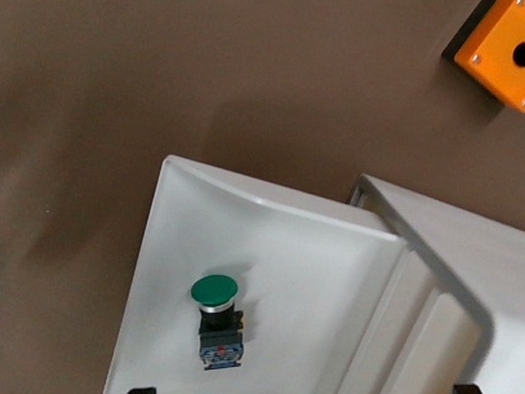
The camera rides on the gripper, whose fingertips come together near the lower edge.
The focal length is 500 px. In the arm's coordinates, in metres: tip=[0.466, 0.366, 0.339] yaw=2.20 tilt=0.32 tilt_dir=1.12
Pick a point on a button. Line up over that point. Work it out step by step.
Button: pixel (216, 317)
Spot straight below the gripper: (266, 135)
Gap right in the picture ≈ -0.054 m
Gap up in the picture ≈ -0.125 m
Picture right, in the arm's axes = (cos(yaw), sin(yaw)) = (cos(2.20), sin(2.20)) = (-0.589, 0.808)
Picture up, in the arm's axes = (-sin(yaw), cos(yaw)) = (-0.808, -0.589)
Move = gap right * picture right + gap up * picture up = -0.054 * (-0.589, 0.808) + (-0.125) * (-0.808, -0.589) = (0.133, 0.030) m
New position = tip + move = (0.466, 0.366) + (0.133, 0.030) = (0.599, 0.396) m
Length of the move = sqrt(0.133^2 + 0.030^2) = 0.136 m
Lined up to begin with (within 0.02 m)? 0.136 >= 0.02, so no
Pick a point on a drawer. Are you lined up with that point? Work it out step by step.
Drawer: pixel (161, 274)
Spot straight below the gripper: (266, 135)
Gap right in the picture ≈ -0.097 m
Gap up in the picture ≈ -0.093 m
Picture right, in the arm's axes = (cos(yaw), sin(yaw)) = (cos(2.20), sin(2.20)) = (-0.589, 0.808)
Picture up, in the arm's axes = (-sin(yaw), cos(yaw)) = (-0.808, -0.589)
Move = gap right * picture right + gap up * picture up = -0.097 * (-0.589, 0.808) + (-0.093) * (-0.808, -0.589) = (0.132, -0.024) m
New position = tip + move = (0.466, 0.366) + (0.132, -0.024) = (0.598, 0.342) m
Length of the move = sqrt(0.132^2 + (-0.024)^2) = 0.134 m
Lined up (within 0.02 m)? 0.134 >= 0.02, so no
